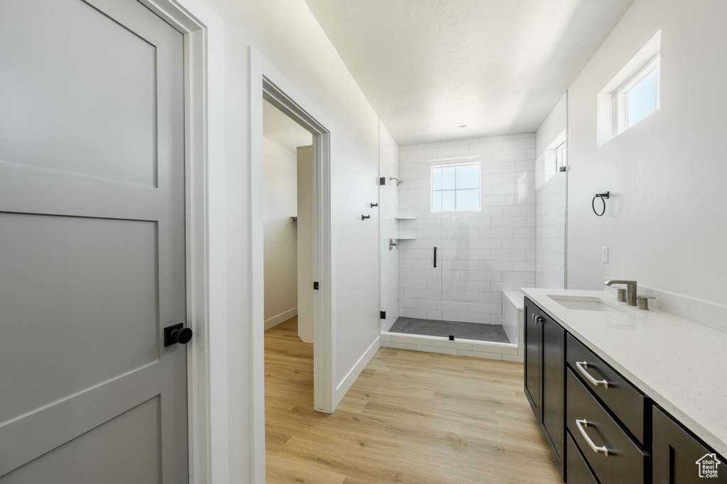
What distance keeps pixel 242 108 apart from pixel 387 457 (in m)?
1.96

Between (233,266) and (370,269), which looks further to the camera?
(370,269)

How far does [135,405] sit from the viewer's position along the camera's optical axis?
2.90 ft

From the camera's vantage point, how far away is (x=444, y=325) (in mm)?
3465

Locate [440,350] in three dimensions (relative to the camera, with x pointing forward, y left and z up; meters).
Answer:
(3.24, -0.84, -1.17)

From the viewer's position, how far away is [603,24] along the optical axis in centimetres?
189

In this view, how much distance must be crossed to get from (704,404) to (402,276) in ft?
10.2

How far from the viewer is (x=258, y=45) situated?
4.40 feet

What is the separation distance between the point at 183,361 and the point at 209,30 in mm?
1151

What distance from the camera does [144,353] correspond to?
913 mm

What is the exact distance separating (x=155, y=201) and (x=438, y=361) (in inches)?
113

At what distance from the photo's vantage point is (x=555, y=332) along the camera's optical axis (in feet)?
4.83

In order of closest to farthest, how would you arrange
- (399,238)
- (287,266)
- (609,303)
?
(609,303), (399,238), (287,266)

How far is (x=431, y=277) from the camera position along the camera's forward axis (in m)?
3.63

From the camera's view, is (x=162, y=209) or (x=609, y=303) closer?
(x=162, y=209)

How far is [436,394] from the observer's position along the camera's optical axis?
237 cm

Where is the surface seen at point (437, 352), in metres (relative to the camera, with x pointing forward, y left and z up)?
(3.24, -0.81, -1.20)

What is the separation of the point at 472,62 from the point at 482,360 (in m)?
2.73

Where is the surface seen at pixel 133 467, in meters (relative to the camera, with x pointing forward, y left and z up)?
(0.88, 0.68, -0.66)

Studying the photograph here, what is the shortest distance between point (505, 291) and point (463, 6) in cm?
281

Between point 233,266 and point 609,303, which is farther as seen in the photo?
point 609,303

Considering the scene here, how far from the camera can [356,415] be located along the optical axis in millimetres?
2104

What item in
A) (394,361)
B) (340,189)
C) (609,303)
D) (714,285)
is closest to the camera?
(714,285)
